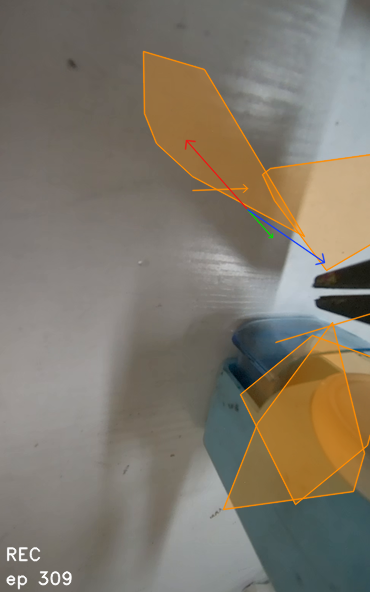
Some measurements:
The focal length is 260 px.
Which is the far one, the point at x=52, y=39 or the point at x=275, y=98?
Of the pair the point at x=52, y=39 and the point at x=275, y=98, the one farther out is the point at x=275, y=98.

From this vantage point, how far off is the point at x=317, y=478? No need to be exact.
The photo places the point at x=317, y=478 at a depth of 0.07 meters.

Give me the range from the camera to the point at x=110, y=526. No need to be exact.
The point at x=110, y=526 sits 0.13 meters from the camera.

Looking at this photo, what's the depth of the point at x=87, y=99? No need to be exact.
In this image, the depth of the point at x=87, y=99 is roughly 0.07 meters.

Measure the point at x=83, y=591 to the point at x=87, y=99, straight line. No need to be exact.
The actual distance between the point at x=83, y=591 and the point at x=87, y=99 is close to 0.23 meters.

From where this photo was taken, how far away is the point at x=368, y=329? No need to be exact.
The range from the camera to the point at x=368, y=329 is 0.14 meters.

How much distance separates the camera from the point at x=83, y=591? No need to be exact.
The camera is separated from the point at x=83, y=591 by 0.14 meters.

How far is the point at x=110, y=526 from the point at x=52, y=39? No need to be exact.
In the real scene, the point at x=110, y=526 and the point at x=52, y=39 are separated by 0.19 meters, point to point.

